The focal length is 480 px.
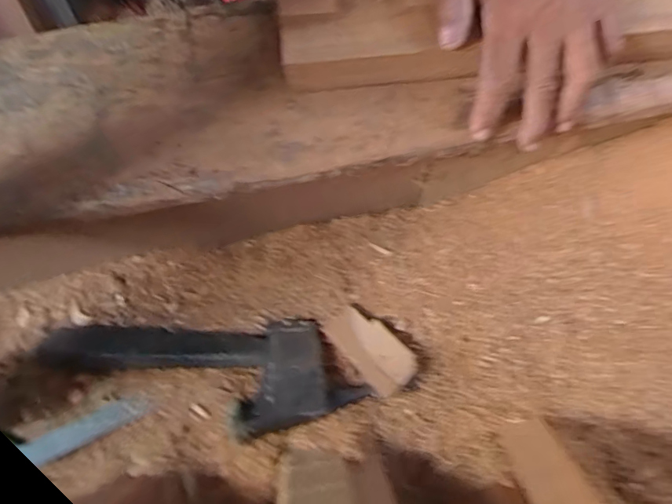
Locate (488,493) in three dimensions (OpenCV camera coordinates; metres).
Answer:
(0.137, 0.217, 0.428)

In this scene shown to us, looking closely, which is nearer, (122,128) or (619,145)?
(122,128)

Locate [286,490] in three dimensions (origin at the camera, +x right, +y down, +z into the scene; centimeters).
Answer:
(-4.6, 21.9, 43.9)

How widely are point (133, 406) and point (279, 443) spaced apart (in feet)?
0.554

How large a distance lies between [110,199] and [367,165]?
0.673 ft

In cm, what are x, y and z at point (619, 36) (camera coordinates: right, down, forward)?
(20.5, -15.6, 34.4)

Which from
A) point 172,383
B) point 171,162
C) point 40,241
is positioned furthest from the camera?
point 40,241

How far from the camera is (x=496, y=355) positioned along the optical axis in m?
0.475

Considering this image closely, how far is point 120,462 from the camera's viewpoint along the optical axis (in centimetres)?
52.0

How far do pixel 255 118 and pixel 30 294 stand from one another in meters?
0.432

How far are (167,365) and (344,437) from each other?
213 mm

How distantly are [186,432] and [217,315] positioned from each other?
0.134 metres

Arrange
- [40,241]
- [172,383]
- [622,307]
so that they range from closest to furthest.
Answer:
1. [622,307]
2. [172,383]
3. [40,241]

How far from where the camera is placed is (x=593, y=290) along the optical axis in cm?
46.5

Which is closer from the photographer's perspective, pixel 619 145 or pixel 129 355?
pixel 619 145

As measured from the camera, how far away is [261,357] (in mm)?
528

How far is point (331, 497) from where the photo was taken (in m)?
0.409

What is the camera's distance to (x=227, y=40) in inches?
16.23

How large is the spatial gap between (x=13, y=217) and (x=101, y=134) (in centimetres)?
9.7

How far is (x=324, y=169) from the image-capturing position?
0.378m

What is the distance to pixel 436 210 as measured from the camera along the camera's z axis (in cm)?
53.5

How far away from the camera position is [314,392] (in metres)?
0.503

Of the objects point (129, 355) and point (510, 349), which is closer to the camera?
point (510, 349)
